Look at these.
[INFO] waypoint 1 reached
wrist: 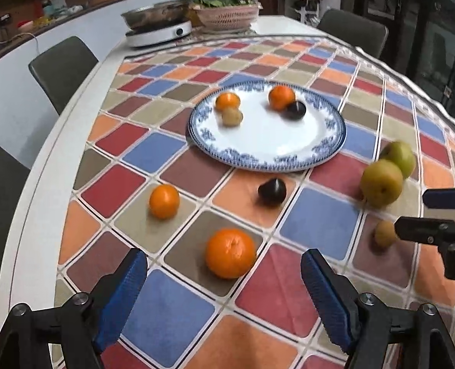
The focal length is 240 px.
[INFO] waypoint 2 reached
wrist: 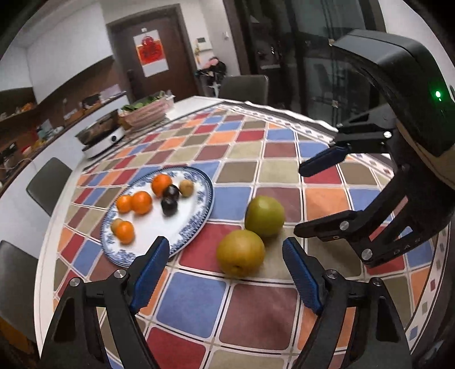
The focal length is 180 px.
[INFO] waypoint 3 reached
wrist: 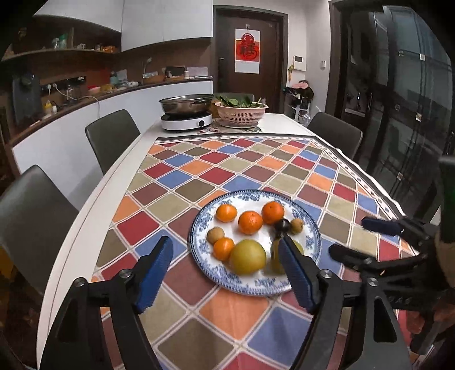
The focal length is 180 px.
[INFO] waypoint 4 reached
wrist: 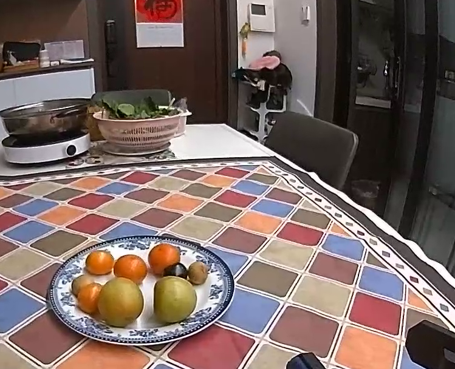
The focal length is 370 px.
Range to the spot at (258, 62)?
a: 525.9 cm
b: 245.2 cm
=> b: 245.2 cm
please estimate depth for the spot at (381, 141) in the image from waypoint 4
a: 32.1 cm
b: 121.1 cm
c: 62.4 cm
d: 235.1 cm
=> d: 235.1 cm
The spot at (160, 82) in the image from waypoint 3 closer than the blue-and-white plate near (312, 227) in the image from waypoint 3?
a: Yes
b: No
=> b: No
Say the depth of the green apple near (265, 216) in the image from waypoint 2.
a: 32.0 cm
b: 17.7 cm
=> b: 17.7 cm
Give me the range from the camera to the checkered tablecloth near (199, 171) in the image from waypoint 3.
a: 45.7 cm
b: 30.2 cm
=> a: 45.7 cm
